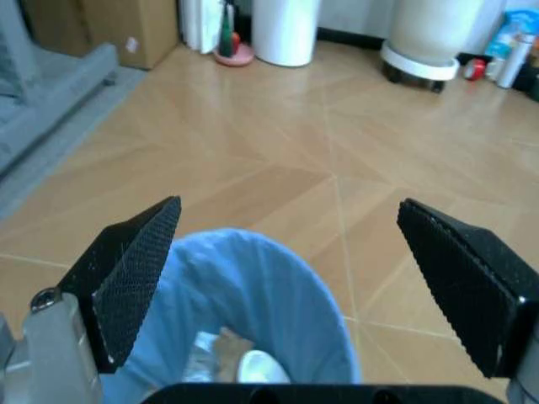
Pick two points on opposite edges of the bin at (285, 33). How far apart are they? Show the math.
Real span ≈ 33.2 cm
Edge pixels: (253, 33), (316, 33)
Span in pixels = 316 - 253 = 63 px
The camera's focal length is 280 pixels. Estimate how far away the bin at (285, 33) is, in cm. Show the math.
Distance from the camera = focal length * real span / span in pixels = 280 * 33.2 / 63 = 147.6 cm
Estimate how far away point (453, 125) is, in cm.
121.8
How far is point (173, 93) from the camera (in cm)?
112.2
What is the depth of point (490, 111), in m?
1.368
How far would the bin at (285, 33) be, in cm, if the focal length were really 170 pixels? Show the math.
Distance from the camera = focal length * real span / span in pixels = 170 * 33.2 / 63 = 89.6 cm
